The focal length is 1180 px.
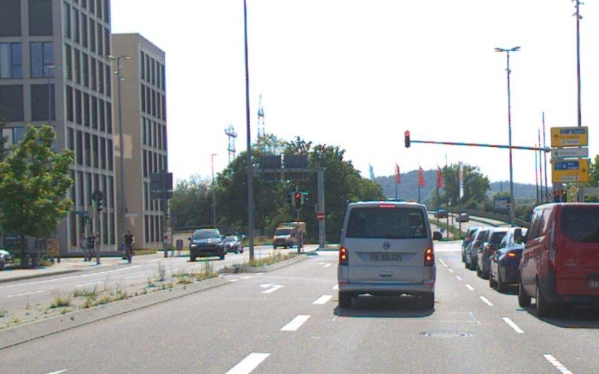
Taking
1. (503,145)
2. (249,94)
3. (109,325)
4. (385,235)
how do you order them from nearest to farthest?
(109,325)
(385,235)
(249,94)
(503,145)

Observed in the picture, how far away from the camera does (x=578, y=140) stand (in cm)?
6093

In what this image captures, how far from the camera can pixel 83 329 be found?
17353 millimetres

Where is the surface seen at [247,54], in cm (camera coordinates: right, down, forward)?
(-191, -464, 4398)

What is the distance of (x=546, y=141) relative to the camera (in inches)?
2400

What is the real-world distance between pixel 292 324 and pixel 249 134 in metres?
26.2

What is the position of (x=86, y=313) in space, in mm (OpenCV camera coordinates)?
(-3287, 1881, 18663)

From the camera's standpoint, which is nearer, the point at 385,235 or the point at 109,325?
the point at 109,325

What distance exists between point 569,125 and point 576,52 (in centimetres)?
426

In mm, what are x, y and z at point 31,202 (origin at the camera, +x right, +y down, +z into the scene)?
(-13504, 795, 61510)

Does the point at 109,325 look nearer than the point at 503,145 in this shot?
Yes

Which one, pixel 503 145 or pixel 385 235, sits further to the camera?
pixel 503 145

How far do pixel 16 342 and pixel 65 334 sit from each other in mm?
1617

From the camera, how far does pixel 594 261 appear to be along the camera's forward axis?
19.9 meters

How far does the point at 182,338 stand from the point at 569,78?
157ft

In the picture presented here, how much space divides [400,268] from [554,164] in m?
41.5

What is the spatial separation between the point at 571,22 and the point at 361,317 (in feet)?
152

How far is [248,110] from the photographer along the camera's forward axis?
4401cm

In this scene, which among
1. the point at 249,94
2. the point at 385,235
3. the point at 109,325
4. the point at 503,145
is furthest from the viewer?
the point at 503,145

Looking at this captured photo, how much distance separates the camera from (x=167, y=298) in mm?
24506

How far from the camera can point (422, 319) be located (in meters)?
19.5

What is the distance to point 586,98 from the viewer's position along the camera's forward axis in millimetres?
60782

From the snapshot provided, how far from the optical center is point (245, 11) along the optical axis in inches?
1736
